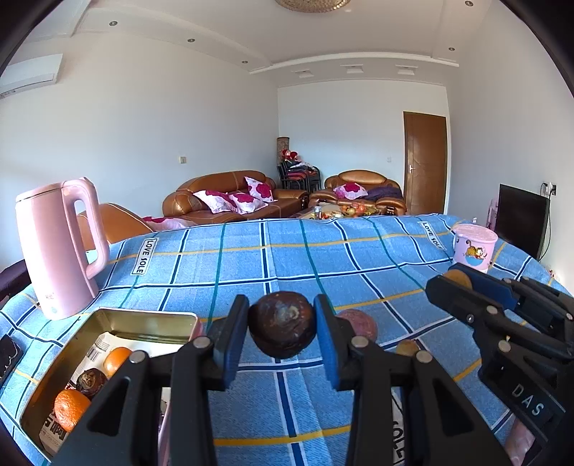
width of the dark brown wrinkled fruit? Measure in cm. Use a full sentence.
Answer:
The dark brown wrinkled fruit measures 3.6 centimeters across.
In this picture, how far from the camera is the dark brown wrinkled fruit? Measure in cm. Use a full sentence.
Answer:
The photo places the dark brown wrinkled fruit at a depth of 10.5 centimeters.
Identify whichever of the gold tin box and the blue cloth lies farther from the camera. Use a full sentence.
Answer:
Depth comparison of the gold tin box and the blue cloth: the farther is the blue cloth.
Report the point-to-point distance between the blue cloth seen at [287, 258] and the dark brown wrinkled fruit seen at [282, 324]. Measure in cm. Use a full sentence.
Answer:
The distance of the blue cloth from the dark brown wrinkled fruit is about 26.7 centimeters.
